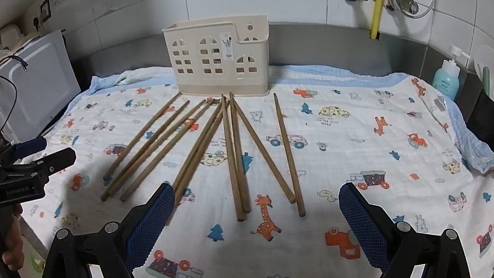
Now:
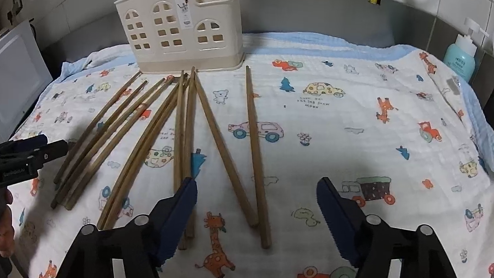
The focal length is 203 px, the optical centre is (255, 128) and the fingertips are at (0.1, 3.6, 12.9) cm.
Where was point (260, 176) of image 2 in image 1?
[294, 170]
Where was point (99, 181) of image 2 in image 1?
[157, 177]
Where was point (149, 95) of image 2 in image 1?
[194, 113]
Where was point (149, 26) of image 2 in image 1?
[194, 55]
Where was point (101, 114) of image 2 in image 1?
[148, 125]
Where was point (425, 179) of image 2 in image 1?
[412, 173]
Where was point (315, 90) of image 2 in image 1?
[327, 112]
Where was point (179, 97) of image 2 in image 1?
[224, 115]
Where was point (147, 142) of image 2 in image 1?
[201, 148]
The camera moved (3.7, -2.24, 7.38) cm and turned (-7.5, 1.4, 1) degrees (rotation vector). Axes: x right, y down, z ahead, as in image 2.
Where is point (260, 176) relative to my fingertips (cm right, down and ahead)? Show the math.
In image 1: (294, 170)
Lens distortion: small
Corrected for the turn = (294, 170) rotated by (7.5, -1.4, -1) degrees = (289, 142)
Parallax in y = 142 - 176 = -34 px
Pixels from centre = 142 - 128 = 14 px
Depth = (focal length * move down - pixels from centre * move ahead) / parallax = (203 * (-2.24) - 14 * 7.38) / (-34) = (-454.72 - 103.32) / (-34) = -558.04 / (-34) = 16.4 cm
Right of the camera = (x - centre x) * depth / focal length = (260 - 255) * 16.4 / 203 = 0.4 cm
Down from the camera = (y - centre y) * depth / focal length = (176 - 128) * 16.4 / 203 = 3.9 cm
From the fingertips = (right, down, depth) - fingertips = (0.4, 3.9, 16.4) - (0.1, 3.6, 12.9) = (0.3, 0.3, 3.5) cm
Would closing now pinch that exact spot? no
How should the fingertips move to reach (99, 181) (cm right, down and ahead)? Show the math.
In image 1: (157, 177)
Lens distortion: too large to triangulate
Depth by eye ≈ 16.7 cm
Right of the camera ≈ -16.9 cm
Down from the camera ≈ 5.9 cm
From the fingertips = (right, down, depth) - fingertips = (-16.9, 5.9, 16.7) - (0.1, 3.6, 12.9) = (-17.0, 2.3, 3.8) cm
Would closing now pinch that exact spot? no
